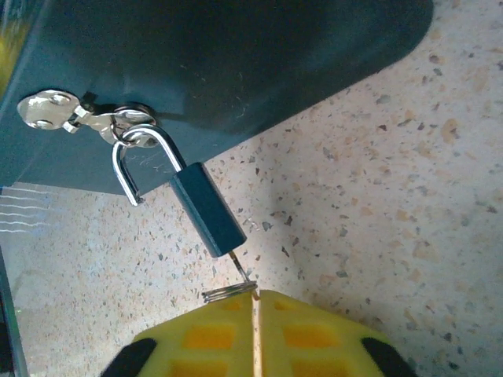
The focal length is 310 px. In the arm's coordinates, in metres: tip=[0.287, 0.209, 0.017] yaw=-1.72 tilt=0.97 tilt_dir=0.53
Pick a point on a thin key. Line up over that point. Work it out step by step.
Thin key: pixel (241, 271)
Spot straight below the gripper: (279, 302)
Offset right in the image ~ -0.012 m
Offset up in the image ~ 0.009 m
Image right, in the arm's axes = (cos(yaw), sin(yaw)) = (cos(-1.72), sin(-1.72)) = (-0.149, -0.989)
Image up, in the arm's axes = (-sin(yaw), cos(yaw)) = (0.989, -0.149)
Move = offset right * image right + offset up * image up = -0.012 * (-0.149, -0.989) + 0.009 * (0.989, -0.149) = (0.011, 0.011) m
New position = tip + move = (0.287, 0.209) + (0.011, 0.011) = (0.298, 0.220) m
Length of the move = sqrt(0.011**2 + 0.011**2) = 0.016 m
Lined up to begin with (within 0.02 m)? 0.016 < 0.02, so yes
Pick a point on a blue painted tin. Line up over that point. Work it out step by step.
Blue painted tin: pixel (236, 63)
Spot straight below the gripper: (279, 302)
Offset right in the image ~ 0.015 m, after correcting for the viewing angle (in raw pixels, the point is left of the landing spot)
Offset up in the image ~ 0.063 m
Image right, in the arm's axes = (cos(yaw), sin(yaw)) = (cos(-1.72), sin(-1.72)) = (-0.149, -0.989)
Image up, in the arm's axes = (-sin(yaw), cos(yaw)) = (0.989, -0.149)
Move = offset right * image right + offset up * image up = 0.015 * (-0.149, -0.989) + 0.063 * (0.989, -0.149) = (0.060, -0.024) m
New position = tip + move = (0.287, 0.209) + (0.060, -0.024) = (0.347, 0.185) m
Length of the move = sqrt(0.060**2 + (-0.024)**2) = 0.065 m
Lined up to begin with (within 0.02 m)? 0.065 >= 0.02, so no
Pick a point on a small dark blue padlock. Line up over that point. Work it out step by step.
Small dark blue padlock: pixel (207, 207)
Spot straight below the gripper: (279, 302)
Offset right in the image ~ -0.001 m
Offset up in the image ~ 0.027 m
Image right, in the arm's axes = (cos(yaw), sin(yaw)) = (cos(-1.72), sin(-1.72)) = (-0.149, -0.989)
Image up, in the arm's axes = (-sin(yaw), cos(yaw)) = (0.989, -0.149)
Move = offset right * image right + offset up * image up = -0.001 * (-0.149, -0.989) + 0.027 * (0.989, -0.149) = (0.027, -0.003) m
New position = tip + move = (0.287, 0.209) + (0.027, -0.003) = (0.314, 0.206) m
Length of the move = sqrt(0.027**2 + (-0.003)**2) = 0.027 m
Lined up to begin with (within 0.02 m)? 0.027 >= 0.02, so no
